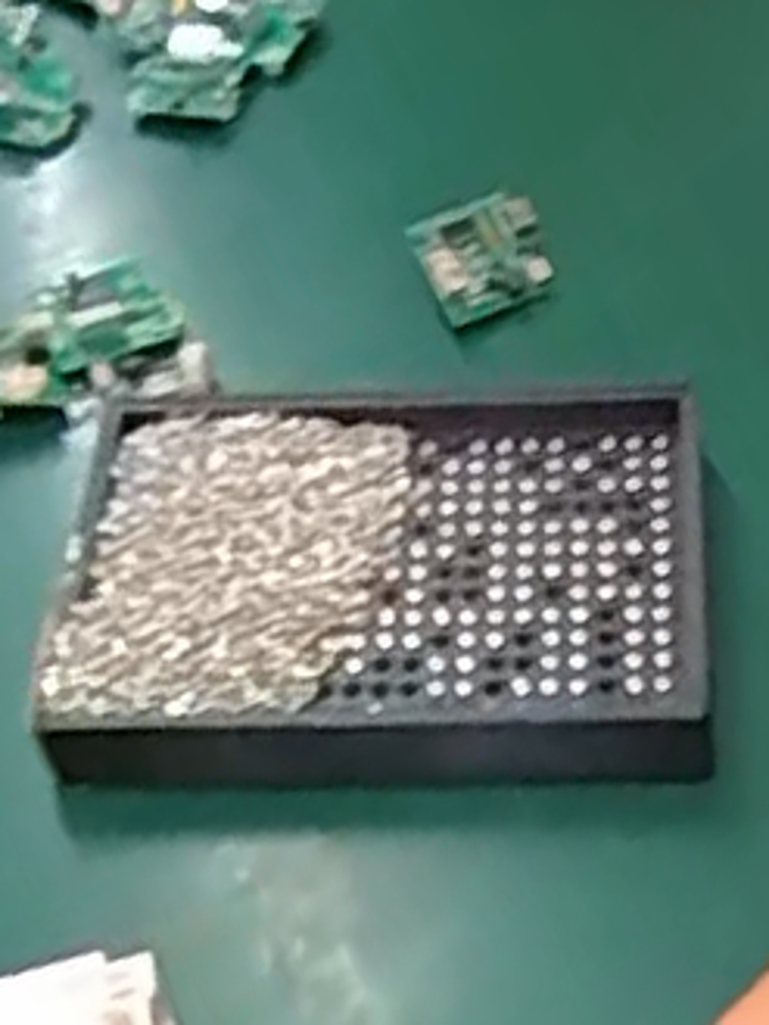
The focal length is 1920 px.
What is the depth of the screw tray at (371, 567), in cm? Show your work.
Endpoints: (48, 607), (708, 598)
Real size ≈ 14.4 cm
Size in the image = √((708 - 48)² + (607 - 598)²) = 660 px
Depth = focal length · real size / size in the image = 1920 · 14.4 / 660 = 41.9 cm
